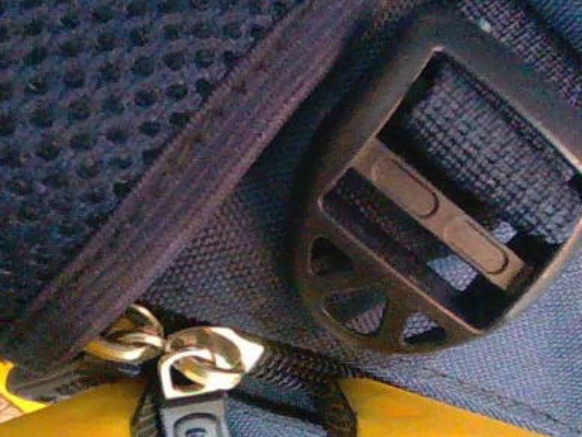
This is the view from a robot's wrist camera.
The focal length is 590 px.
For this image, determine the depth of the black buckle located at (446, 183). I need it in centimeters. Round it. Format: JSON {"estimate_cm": 8}
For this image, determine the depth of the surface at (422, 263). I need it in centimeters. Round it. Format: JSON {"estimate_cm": 8}
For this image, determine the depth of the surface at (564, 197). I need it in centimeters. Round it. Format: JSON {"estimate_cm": 8}
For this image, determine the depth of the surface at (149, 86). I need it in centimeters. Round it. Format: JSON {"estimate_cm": 7}
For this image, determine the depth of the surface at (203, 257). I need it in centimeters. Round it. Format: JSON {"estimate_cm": 8}
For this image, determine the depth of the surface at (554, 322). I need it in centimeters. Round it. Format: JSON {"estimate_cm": 9}
